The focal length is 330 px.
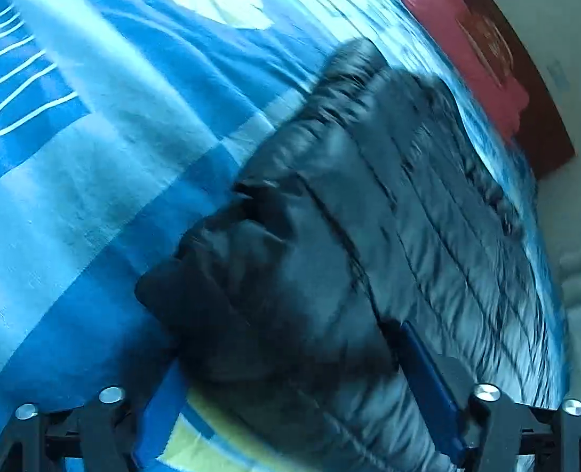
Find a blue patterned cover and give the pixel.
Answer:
(30, 154)

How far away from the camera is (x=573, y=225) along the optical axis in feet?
3.464

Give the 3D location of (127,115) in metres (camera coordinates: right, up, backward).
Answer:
(-0.070, 0.052, -0.121)

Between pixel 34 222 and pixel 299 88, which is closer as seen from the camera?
pixel 34 222

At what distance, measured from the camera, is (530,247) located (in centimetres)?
73.5

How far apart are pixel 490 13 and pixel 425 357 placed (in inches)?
69.49

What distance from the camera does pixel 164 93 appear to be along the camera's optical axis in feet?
0.451

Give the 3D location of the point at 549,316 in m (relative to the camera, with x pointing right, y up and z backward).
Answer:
(0.732, -0.224, -0.693)

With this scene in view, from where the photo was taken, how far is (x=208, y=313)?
0.094 metres

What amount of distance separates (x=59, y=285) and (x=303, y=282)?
0.080 m

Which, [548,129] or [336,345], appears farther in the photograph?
[548,129]

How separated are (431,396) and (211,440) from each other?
8.0 cm

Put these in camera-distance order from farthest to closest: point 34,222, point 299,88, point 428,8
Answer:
point 428,8 → point 299,88 → point 34,222

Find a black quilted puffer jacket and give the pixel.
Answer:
(367, 229)

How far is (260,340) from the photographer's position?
0.304ft

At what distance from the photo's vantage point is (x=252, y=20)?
0.694 feet

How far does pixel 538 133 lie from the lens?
1.318 m

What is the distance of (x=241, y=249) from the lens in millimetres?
96
